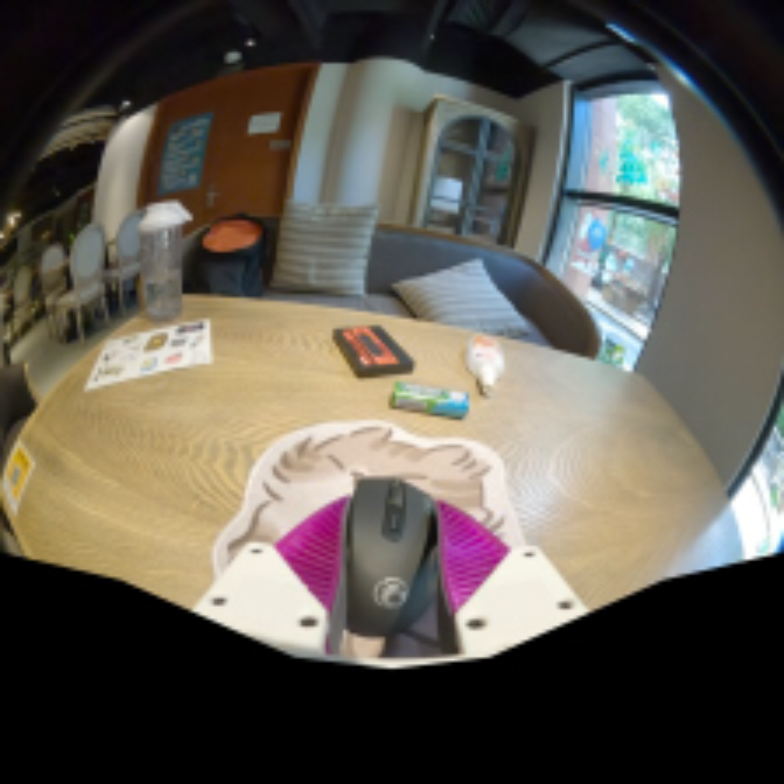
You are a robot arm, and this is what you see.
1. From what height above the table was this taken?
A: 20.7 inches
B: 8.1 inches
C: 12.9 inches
B: 8.1 inches
